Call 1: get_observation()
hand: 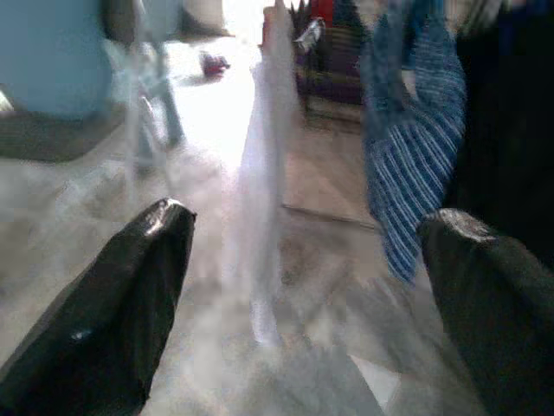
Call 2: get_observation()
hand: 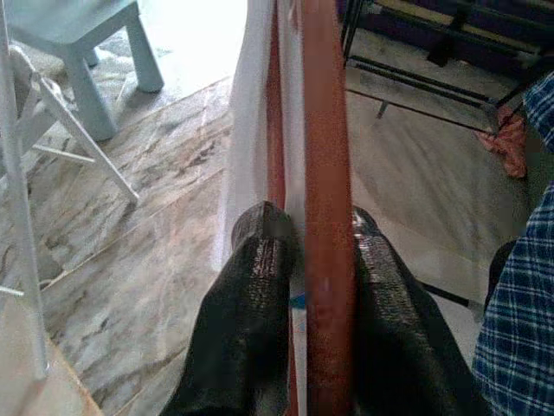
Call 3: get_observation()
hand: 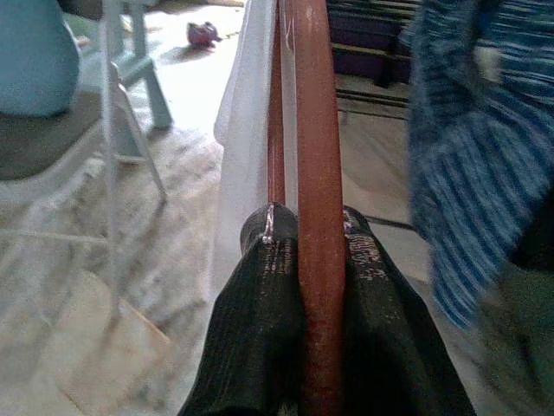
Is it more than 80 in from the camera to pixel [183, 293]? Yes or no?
no
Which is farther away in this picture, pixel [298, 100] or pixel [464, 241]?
pixel [464, 241]
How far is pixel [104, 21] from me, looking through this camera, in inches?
26.8
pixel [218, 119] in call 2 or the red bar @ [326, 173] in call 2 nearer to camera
red bar @ [326, 173] in call 2
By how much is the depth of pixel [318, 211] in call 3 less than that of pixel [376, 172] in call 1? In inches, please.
19.4
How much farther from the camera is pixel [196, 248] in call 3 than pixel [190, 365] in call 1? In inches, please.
6.4
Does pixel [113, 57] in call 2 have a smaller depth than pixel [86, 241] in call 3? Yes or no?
no
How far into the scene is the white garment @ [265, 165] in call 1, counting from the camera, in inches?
20.0
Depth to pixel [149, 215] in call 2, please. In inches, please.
35.0
